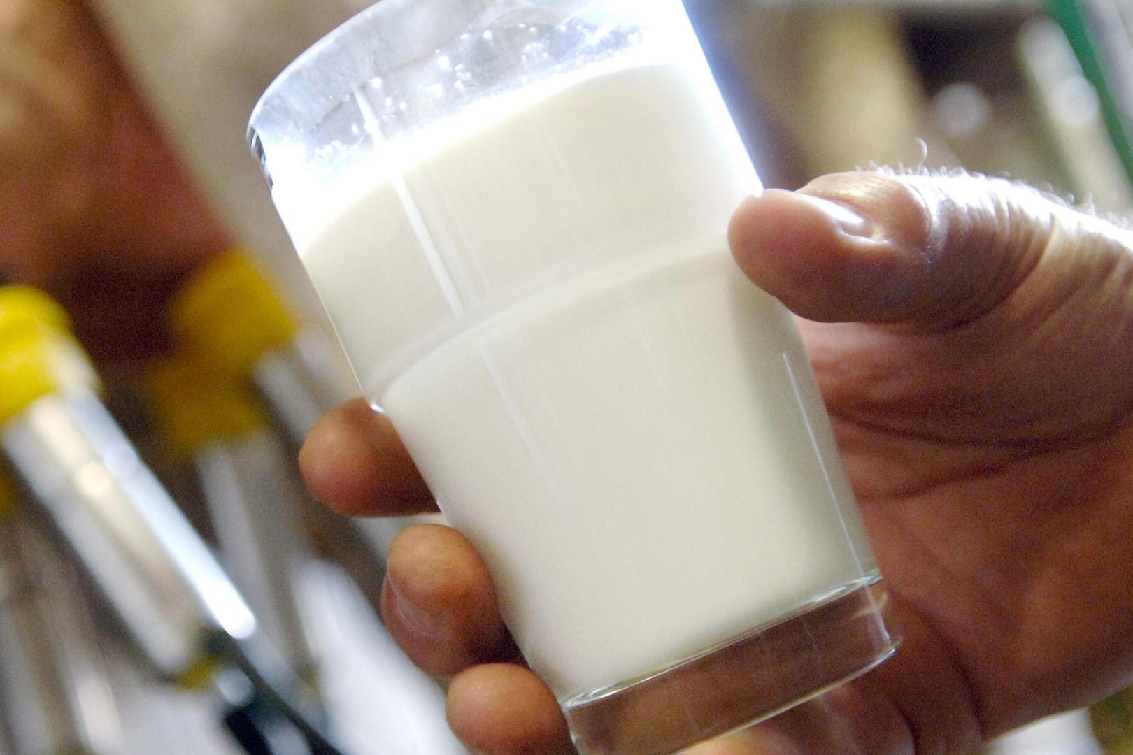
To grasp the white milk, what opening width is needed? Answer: About 6.8 cm.
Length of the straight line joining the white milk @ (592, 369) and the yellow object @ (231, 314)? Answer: approx 20.2 cm
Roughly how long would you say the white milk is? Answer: It comes to about 10.5 cm.
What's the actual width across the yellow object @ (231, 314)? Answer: About 3.5 cm.
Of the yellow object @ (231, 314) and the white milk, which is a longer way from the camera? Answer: It would be the yellow object.
